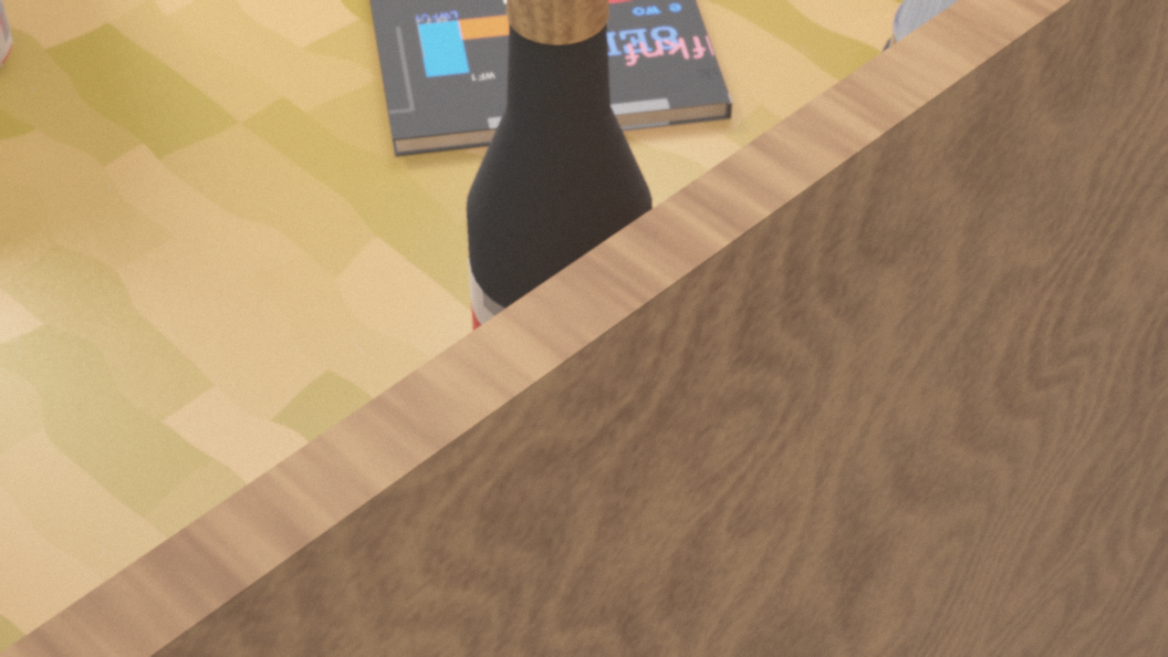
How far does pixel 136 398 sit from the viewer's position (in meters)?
0.749

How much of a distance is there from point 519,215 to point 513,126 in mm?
28

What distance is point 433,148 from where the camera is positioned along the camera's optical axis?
0.849m

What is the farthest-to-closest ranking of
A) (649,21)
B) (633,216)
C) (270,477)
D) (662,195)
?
(649,21) > (662,195) > (633,216) > (270,477)

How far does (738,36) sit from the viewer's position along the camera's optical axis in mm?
905

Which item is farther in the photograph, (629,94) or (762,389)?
(629,94)

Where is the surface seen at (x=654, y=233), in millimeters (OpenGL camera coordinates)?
(16, 22, -438)

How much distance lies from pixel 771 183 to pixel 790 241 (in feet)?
0.052

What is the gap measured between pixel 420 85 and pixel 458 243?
0.094 meters

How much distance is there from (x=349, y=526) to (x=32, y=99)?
1.793ft

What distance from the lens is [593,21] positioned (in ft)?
1.825

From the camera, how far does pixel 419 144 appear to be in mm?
846

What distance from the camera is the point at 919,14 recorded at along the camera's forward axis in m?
0.747

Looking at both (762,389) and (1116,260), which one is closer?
(762,389)

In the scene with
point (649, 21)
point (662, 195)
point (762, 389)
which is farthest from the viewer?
point (649, 21)

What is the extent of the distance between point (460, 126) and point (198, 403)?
17.9 cm

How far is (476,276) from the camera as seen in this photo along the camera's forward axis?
2.058 feet

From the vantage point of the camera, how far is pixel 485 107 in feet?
2.800

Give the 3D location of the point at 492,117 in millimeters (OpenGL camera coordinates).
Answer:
(-40, 92, -849)

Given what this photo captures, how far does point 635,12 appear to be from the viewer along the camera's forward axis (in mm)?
901

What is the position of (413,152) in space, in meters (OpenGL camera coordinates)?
(-0.074, 0.077, -0.846)

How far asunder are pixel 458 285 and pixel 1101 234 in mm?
281
